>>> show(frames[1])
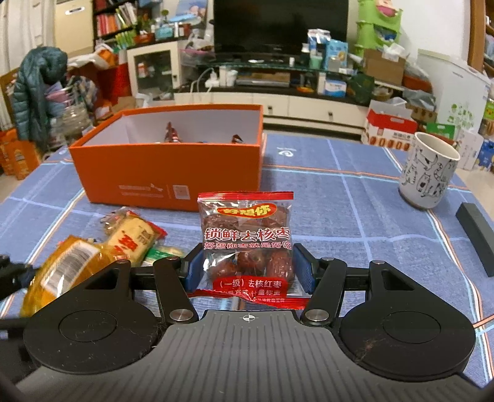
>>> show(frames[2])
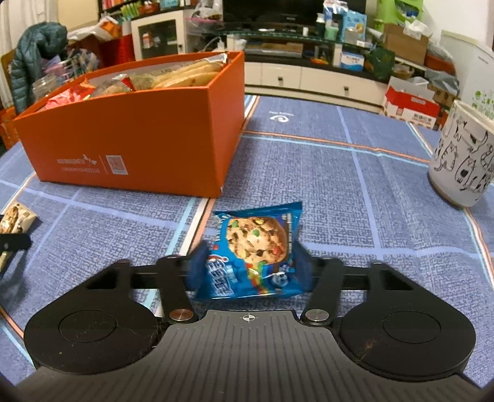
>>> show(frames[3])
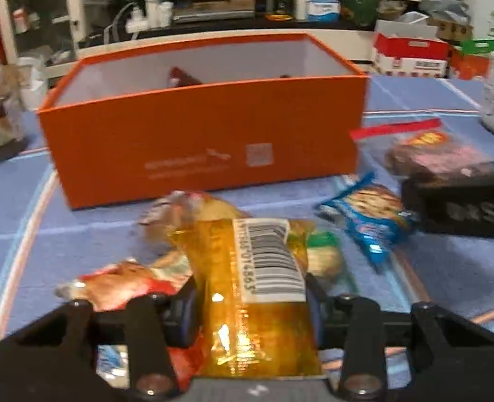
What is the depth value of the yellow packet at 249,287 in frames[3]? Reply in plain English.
I'd say 11.5 centimeters.

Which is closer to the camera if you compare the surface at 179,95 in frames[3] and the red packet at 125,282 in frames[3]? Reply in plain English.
The red packet at 125,282 in frames[3], I think.

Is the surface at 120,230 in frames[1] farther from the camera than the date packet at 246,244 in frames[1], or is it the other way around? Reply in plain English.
The surface at 120,230 in frames[1] is the more distant one.

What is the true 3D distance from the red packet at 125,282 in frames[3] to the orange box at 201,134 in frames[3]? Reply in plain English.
Roughly 13.3 centimeters.

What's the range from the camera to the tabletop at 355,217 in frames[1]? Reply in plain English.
Its depth is about 29.8 centimeters.

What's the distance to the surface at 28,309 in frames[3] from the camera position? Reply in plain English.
22.1 centimeters or so.

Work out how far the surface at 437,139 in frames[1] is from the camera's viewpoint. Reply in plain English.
29.9 centimeters.

